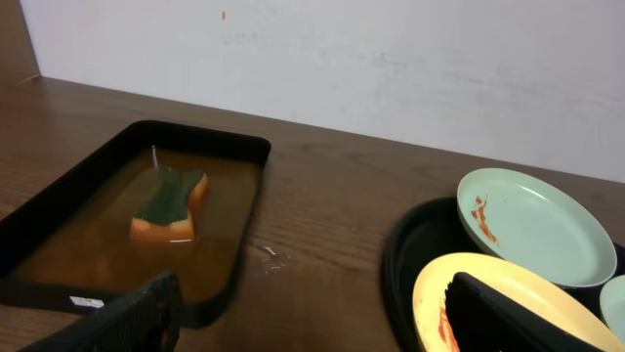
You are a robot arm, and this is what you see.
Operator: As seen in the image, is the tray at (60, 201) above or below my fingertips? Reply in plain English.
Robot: In the image, the tray at (60, 201) is above the fingertips.
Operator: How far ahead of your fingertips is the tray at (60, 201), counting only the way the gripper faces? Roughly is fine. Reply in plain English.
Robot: Roughly 19 centimeters.
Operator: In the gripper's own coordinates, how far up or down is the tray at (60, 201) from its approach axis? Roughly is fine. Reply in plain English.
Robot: It's 8 centimeters down.
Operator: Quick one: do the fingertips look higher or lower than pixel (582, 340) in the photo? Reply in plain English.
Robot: In the photo, the fingertips appear higher than pixel (582, 340).
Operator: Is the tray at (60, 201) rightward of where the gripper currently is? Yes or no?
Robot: No.
